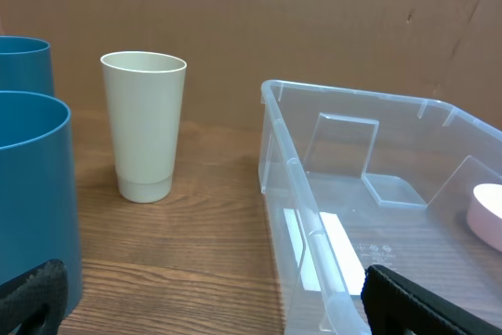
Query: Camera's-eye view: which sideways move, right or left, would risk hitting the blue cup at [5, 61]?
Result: left
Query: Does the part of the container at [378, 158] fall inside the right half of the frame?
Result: yes
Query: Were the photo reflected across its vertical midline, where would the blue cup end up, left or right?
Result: right
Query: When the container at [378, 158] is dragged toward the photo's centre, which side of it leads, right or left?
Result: left
